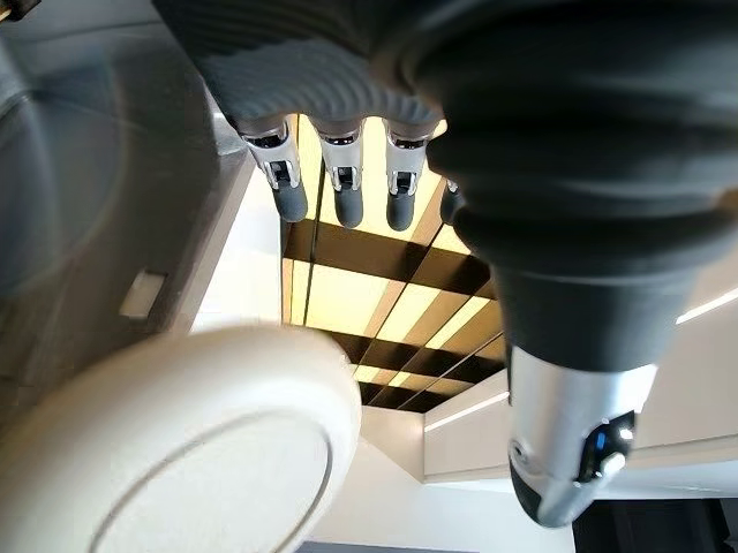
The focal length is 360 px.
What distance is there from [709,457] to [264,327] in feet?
2.467

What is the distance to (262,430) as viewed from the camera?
14.2 centimetres

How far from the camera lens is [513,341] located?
0.248 feet

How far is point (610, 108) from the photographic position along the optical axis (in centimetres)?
4.6

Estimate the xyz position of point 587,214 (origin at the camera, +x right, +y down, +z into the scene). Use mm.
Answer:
(31, -12, 54)

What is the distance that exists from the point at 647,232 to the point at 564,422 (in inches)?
1.62

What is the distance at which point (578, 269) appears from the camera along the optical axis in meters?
0.056

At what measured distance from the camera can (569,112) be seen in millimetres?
48

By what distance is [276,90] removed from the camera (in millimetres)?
86

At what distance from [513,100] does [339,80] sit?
45 millimetres

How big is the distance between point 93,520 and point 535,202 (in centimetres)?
13.9

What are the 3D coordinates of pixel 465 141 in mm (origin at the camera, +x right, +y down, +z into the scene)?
(15, -26, 60)

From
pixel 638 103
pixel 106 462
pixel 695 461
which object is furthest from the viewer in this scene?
pixel 695 461

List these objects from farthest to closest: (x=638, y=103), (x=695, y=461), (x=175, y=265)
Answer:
(x=695, y=461)
(x=175, y=265)
(x=638, y=103)

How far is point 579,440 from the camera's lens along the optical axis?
74 millimetres

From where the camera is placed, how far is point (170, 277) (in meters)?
0.351

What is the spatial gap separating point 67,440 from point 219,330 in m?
0.051

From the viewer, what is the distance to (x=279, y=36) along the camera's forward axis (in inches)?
2.76

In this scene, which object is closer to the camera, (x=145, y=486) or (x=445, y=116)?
(x=445, y=116)

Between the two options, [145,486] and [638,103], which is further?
[145,486]

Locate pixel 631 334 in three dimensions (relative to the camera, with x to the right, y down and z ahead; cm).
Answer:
(4.3, 0.6, 6.1)

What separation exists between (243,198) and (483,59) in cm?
40.4
